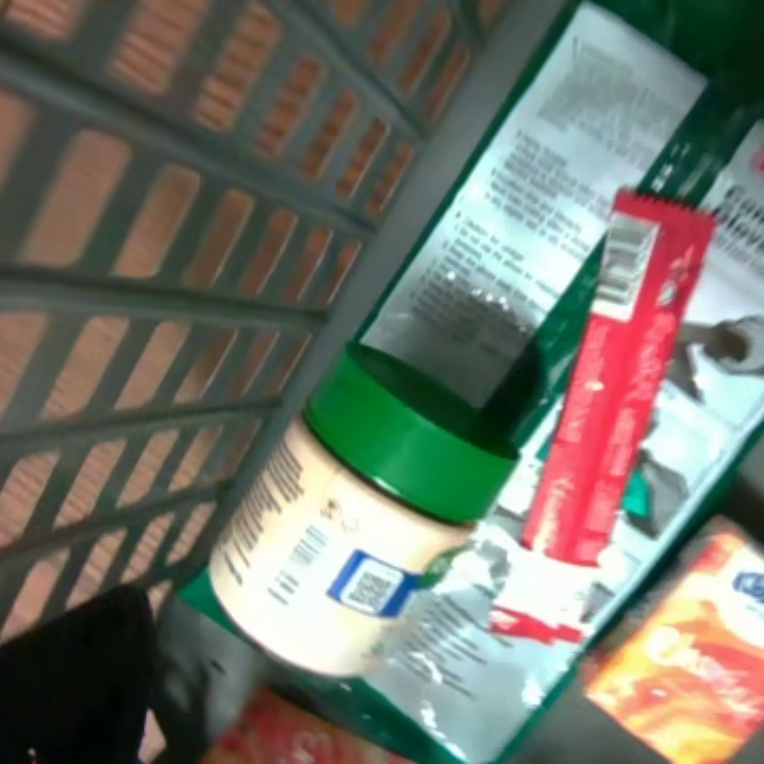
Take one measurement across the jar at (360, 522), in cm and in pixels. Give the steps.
Real span ≈ 5.7 cm
Edges: (270, 455), (426, 572)
Span in the image = √((426 − 270)² + (572 − 455)²) = 195 px
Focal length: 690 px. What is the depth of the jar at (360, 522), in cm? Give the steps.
Depth = focal length × real span ÷ span in the image = 690 × 5.7 ÷ 195 = 20.2 cm
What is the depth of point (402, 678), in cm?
25.6
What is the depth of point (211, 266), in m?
0.169
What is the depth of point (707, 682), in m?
0.223
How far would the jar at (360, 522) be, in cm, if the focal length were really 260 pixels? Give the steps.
Depth = focal length × real span ÷ span in the image = 260 × 5.7 ÷ 195 = 7.6 cm
